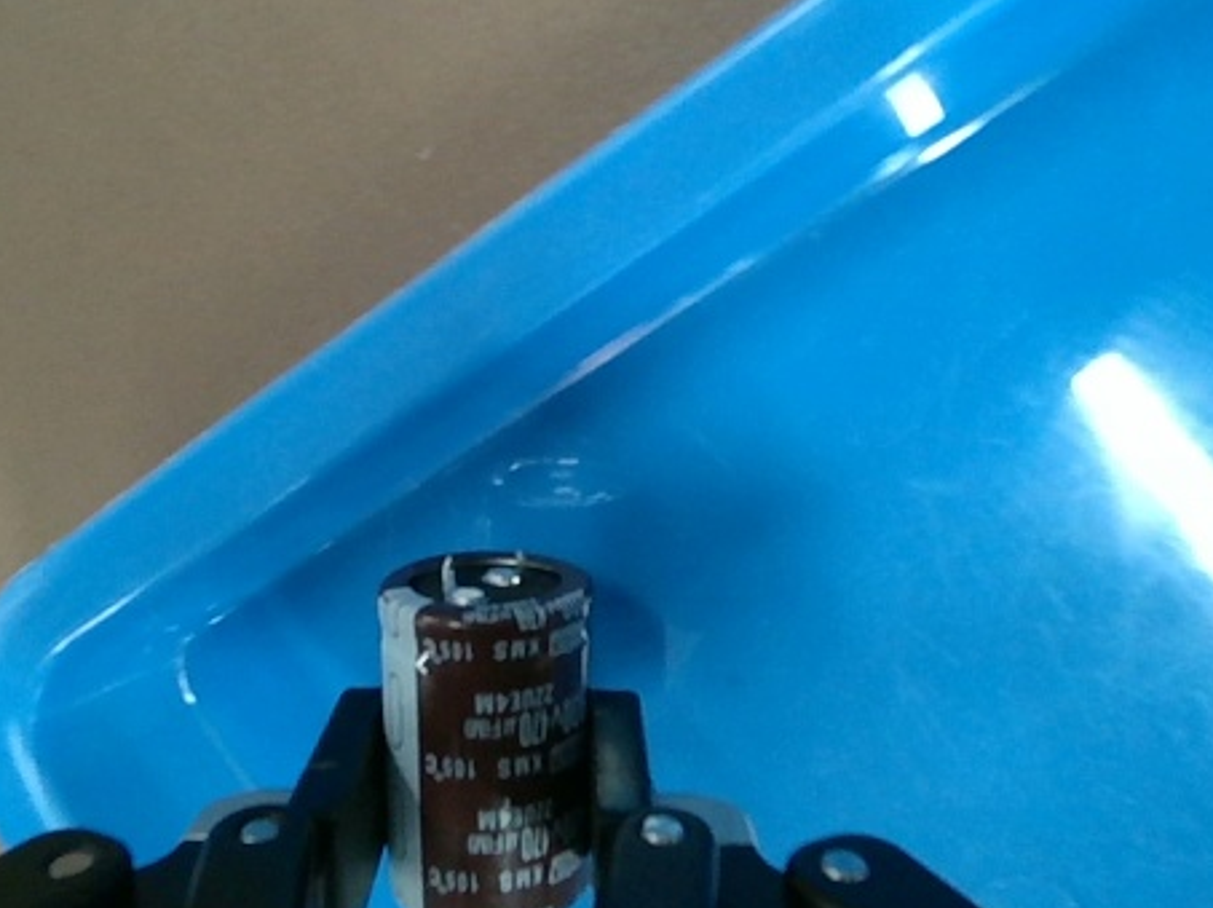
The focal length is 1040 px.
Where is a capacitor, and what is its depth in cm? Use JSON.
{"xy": [486, 748], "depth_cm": 13.5}
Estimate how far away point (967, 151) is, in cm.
14.3
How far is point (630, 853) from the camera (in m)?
0.113
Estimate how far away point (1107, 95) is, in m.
0.138
